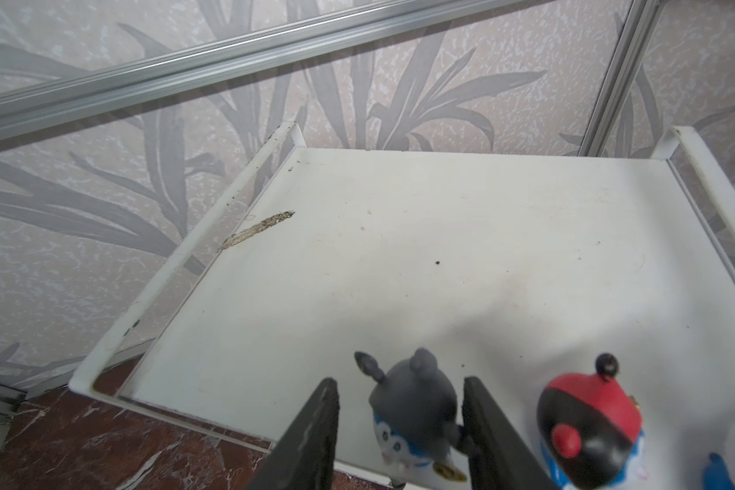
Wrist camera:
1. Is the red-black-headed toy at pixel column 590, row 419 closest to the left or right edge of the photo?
right
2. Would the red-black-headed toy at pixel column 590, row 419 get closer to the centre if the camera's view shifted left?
no
